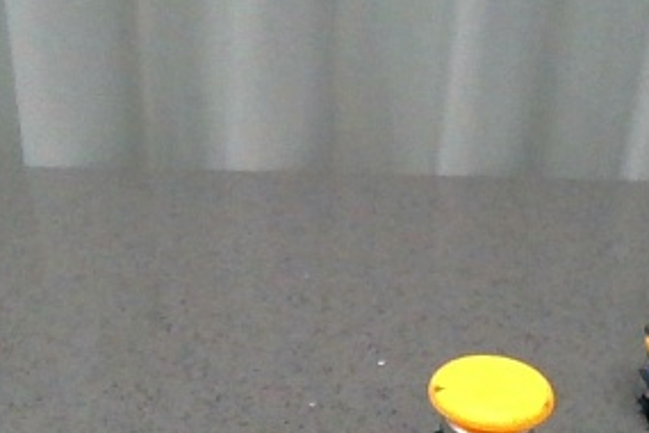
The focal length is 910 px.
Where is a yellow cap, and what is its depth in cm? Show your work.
Position in the image: (493, 397)
Edge pixels: (431, 396), (554, 396)
Apparent span = 554 - 431 = 123 px
Physical span ~ 3.8 cm
Depth = focal length * physical span / apparent span = 910 * 3.8 / 123 = 28.1 cm
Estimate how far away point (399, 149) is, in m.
0.70
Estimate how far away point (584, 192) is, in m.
0.68
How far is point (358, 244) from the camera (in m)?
0.58
